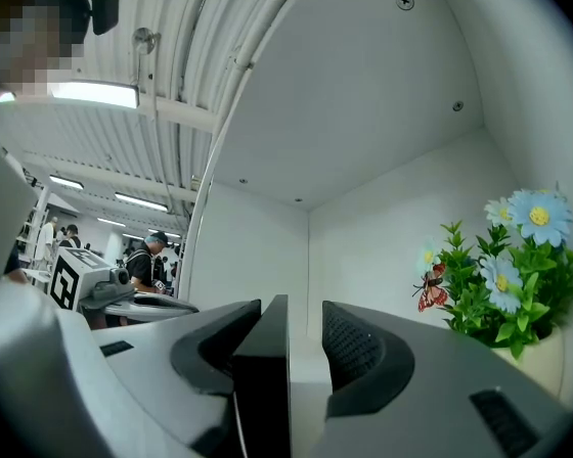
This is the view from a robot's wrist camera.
> How far is the point at (x=408, y=280) from me, looking through this camera in cm? Roughly is fine.
approximately 17 centimeters
> How far is the point at (x=344, y=232) from me, looking through this camera in cm? Roughly is fine.
approximately 28 centimeters
> How far is the point at (x=393, y=310) from me, looking through this camera in cm? Roughly is fine.
approximately 17 centimeters
> How far is the point at (x=236, y=320) from me, looking through this camera in cm? Roughly is fine.
approximately 7 centimeters
> How far is the point at (x=280, y=278) from me, looking through this camera in cm? Roughly is fine.
approximately 31 centimeters
> How far is the point at (x=324, y=182) from me, looking through this camera in cm? Roughly is fine.
approximately 27 centimeters
> At what distance from the camera does the point at (x=284, y=238) appear in cm? Roughly is fine.
approximately 34 centimeters
